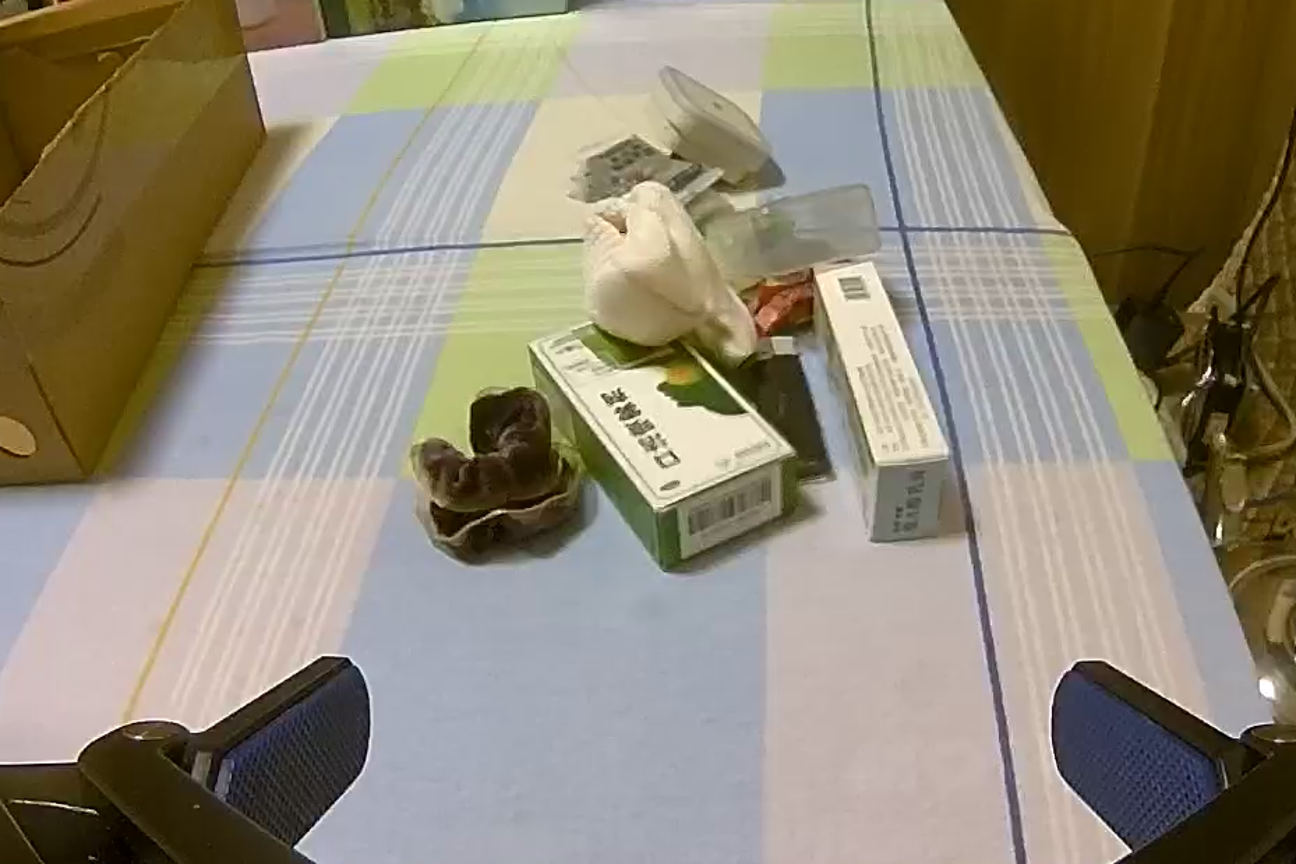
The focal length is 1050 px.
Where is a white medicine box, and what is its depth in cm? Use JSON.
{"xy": [883, 395], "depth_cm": 37.4}
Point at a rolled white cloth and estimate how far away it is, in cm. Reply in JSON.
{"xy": [657, 271], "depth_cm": 38.3}
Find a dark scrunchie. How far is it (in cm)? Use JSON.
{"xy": [498, 479], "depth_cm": 36.0}
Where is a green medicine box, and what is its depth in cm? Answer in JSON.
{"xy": [664, 452], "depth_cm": 36.8}
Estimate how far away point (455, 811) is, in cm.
29.7
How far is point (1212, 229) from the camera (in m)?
1.057
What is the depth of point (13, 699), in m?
0.321
